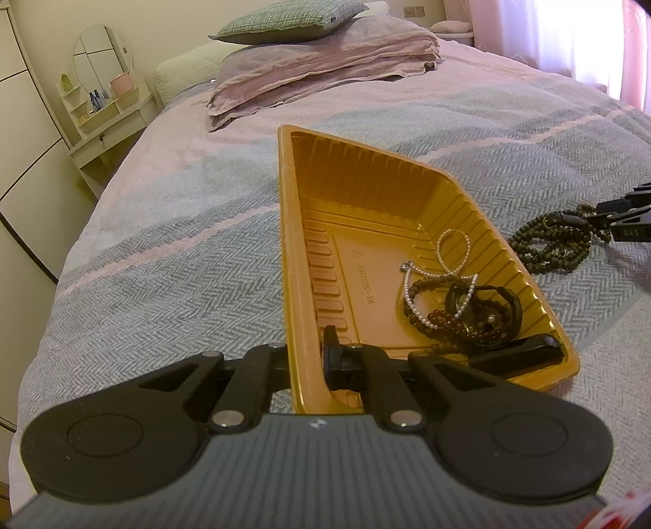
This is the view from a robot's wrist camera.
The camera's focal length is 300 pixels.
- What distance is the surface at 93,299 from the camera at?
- That's 38.8 cm.
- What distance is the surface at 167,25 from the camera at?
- That's 127.3 cm.
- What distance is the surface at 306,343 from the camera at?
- That's 11.3 cm.
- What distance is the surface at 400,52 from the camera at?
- That's 73.3 cm.
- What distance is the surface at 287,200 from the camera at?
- That's 18.1 cm.
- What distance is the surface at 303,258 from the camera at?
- That's 14.9 cm.
